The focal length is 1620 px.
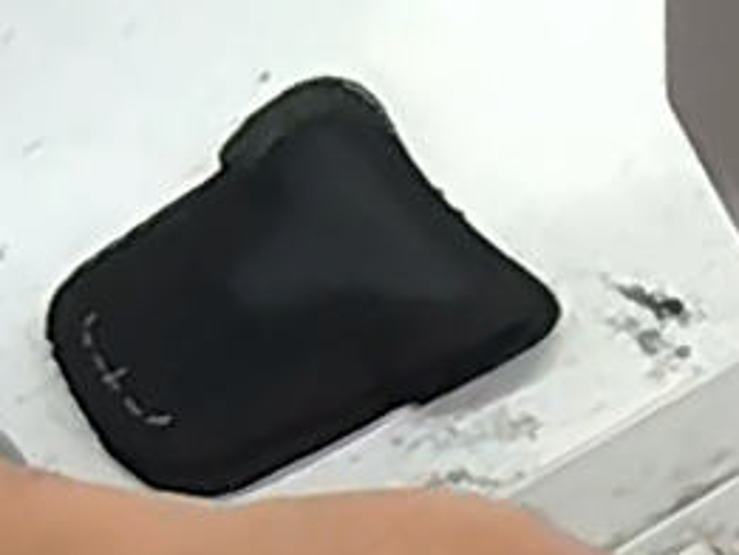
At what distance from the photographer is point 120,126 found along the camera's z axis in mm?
499

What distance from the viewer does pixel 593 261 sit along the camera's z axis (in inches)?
19.66

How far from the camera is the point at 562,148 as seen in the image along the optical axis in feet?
1.737

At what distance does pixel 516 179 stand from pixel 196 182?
0.101m

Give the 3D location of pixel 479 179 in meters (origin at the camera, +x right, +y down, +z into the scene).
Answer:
(0.034, -0.030, 0.508)

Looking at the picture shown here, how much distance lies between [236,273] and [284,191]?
1.23 inches

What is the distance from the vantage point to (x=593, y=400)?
46.8cm

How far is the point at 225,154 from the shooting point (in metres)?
0.494

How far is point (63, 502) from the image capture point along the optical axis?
0.272 metres

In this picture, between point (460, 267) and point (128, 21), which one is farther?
point (128, 21)

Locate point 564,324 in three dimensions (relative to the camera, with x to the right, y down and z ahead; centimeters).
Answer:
(5.7, 1.4, 48.0)

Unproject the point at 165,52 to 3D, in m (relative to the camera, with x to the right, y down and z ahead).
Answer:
(-0.064, -0.071, 0.515)

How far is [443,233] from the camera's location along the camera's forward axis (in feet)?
1.566

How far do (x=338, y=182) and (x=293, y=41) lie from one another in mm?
63

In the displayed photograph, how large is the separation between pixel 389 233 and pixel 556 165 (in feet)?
0.243

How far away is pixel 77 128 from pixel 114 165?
0.065ft

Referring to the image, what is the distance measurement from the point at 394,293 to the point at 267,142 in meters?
0.065

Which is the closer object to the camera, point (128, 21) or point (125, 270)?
point (125, 270)

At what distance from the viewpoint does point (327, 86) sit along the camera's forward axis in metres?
0.501

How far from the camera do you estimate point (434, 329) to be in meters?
0.461
